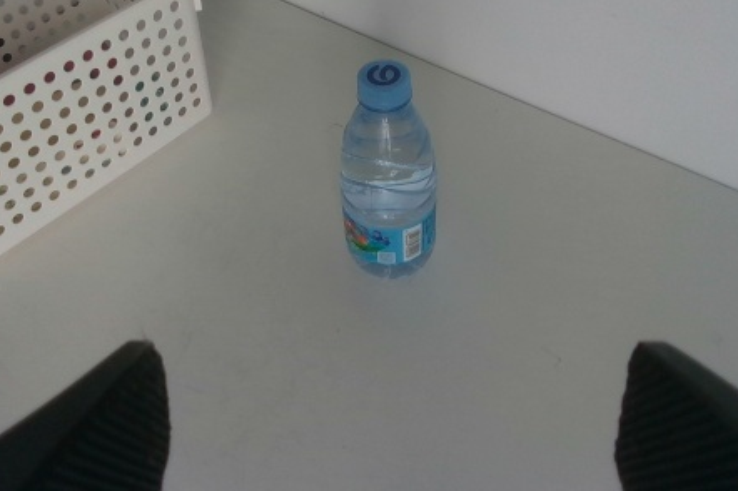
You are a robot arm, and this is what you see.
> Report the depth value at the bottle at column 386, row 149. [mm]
Roughly 461 mm.
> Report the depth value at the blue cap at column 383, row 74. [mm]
Roughly 447 mm.
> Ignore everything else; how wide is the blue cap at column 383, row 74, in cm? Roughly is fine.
I'd estimate 3 cm.
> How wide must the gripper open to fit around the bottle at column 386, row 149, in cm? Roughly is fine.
About 6 cm across.
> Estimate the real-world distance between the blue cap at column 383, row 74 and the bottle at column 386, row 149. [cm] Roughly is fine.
Around 5 cm.
